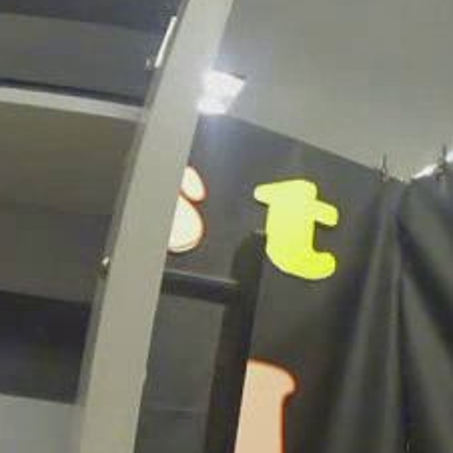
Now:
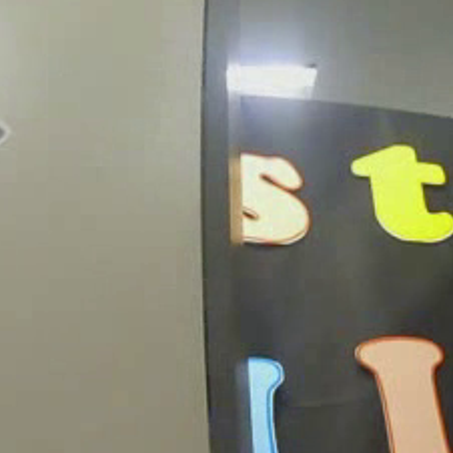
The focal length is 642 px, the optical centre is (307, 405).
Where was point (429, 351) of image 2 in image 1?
[284, 381]
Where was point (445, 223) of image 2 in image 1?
[327, 263]
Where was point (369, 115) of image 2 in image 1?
[284, 145]
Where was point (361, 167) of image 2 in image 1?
[263, 193]
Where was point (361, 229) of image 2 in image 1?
[248, 252]
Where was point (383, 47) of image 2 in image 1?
[315, 82]
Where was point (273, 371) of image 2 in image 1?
hidden
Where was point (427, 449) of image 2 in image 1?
out of view
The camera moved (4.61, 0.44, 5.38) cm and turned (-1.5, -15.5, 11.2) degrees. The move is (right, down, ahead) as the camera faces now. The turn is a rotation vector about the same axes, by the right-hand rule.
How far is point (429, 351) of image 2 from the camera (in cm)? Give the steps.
Same point in image 1: (284, 381)
Lens distortion: too large to triangulate
Depth by eye ≈ 109.4 cm
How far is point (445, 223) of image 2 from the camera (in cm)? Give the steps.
Same point in image 1: (327, 263)
Lens distortion: too large to triangulate
Depth by eye ≈ 120.2 cm
